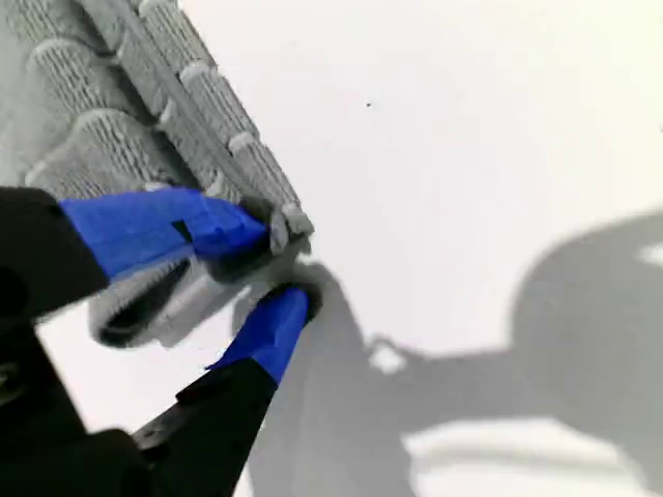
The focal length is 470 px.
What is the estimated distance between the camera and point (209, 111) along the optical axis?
14.8 cm

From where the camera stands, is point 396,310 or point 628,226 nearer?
point 628,226

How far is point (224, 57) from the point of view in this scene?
0.152 m

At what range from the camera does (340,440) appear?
6.35 inches

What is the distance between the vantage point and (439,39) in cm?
11.8

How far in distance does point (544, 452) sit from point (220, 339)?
11.2cm

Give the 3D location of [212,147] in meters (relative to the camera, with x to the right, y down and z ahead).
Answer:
(-0.039, -0.032, 0.147)

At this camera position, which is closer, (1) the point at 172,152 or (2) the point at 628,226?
(2) the point at 628,226

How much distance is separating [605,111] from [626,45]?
0.014m

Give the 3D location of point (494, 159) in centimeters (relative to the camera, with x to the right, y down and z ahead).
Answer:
(4.0, -2.2, 11.7)

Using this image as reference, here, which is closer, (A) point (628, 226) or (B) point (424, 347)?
(A) point (628, 226)

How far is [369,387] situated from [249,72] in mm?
108

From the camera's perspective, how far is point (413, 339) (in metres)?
0.139

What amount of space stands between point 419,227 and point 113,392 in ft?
0.553

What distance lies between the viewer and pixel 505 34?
0.363 ft

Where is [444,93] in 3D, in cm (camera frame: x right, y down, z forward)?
(2.8, -4.0, 12.0)

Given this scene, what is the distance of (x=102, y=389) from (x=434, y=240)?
0.587 ft

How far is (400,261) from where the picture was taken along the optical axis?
136 mm

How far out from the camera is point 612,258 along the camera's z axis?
108 millimetres

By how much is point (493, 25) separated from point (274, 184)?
0.075 m

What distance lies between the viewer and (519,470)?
13.0cm
